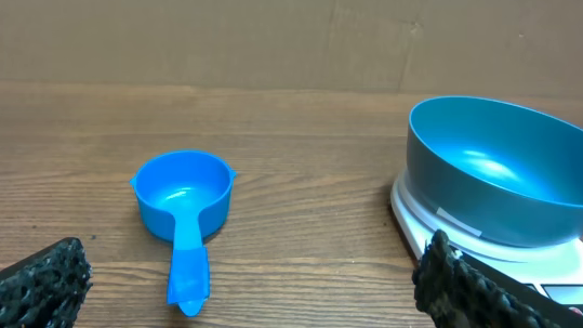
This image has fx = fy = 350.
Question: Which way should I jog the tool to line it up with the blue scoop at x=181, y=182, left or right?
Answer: left

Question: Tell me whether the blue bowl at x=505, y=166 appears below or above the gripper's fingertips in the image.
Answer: above

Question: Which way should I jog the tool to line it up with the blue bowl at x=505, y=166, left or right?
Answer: right

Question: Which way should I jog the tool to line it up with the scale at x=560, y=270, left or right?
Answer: right

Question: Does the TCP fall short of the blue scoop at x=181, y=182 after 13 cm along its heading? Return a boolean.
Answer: true

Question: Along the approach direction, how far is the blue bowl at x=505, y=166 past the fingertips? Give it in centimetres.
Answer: 23.9 cm

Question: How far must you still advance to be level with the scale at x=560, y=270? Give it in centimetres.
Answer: 13.4 cm

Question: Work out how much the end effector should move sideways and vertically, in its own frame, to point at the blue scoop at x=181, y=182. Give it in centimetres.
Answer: left: 8.0 cm and down: 12.8 cm

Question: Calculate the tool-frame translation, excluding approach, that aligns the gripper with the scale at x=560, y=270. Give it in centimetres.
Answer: right: 24.3 cm and down: 15.0 cm

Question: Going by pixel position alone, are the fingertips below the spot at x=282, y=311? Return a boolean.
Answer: false

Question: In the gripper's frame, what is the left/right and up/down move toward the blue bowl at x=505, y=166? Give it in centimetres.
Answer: right: 25.4 cm and down: 11.7 cm

